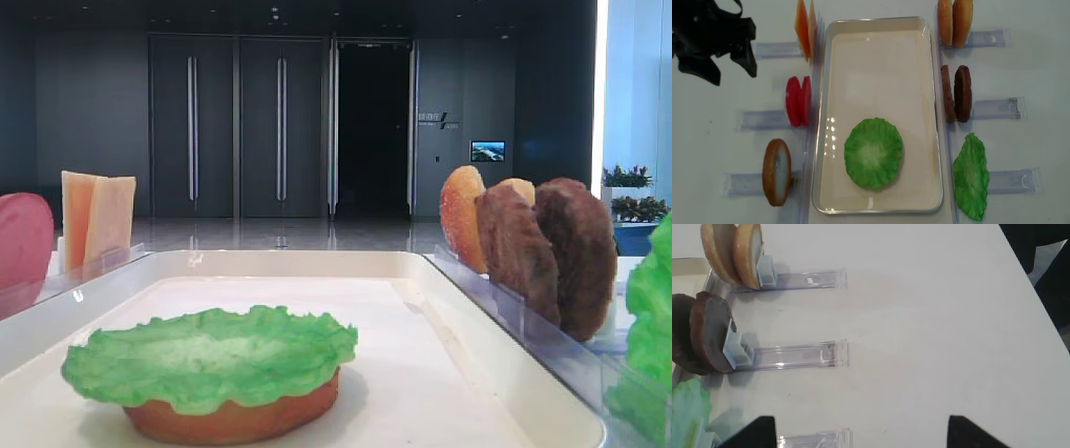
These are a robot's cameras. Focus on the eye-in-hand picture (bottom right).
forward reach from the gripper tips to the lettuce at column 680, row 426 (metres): 0.114
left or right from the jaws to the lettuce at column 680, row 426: left
